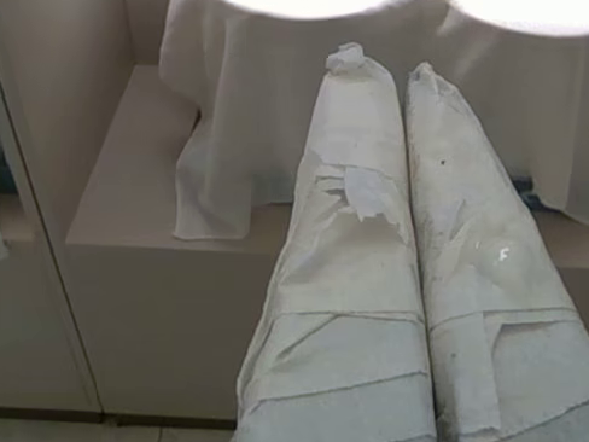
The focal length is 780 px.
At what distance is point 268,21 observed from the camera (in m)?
0.79

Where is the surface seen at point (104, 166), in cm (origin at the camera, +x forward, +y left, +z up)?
(98.4, 23.5, 7.0)

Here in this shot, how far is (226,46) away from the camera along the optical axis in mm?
816

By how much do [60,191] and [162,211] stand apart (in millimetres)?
118

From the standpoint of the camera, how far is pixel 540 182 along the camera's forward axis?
0.84 m

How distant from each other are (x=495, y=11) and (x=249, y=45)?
254mm

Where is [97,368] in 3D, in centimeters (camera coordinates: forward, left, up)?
(108.3, 26.2, -19.5)

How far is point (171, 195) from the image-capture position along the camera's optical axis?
94.9 centimetres

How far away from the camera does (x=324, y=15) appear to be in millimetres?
783

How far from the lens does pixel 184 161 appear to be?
93.0 cm

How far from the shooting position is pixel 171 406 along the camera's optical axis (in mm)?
1145

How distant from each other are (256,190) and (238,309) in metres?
0.15

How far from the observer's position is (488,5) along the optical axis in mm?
772

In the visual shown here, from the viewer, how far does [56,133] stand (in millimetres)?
855

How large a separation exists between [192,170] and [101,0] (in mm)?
249

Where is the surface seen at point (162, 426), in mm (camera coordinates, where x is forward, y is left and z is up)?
(1192, 192, -298)
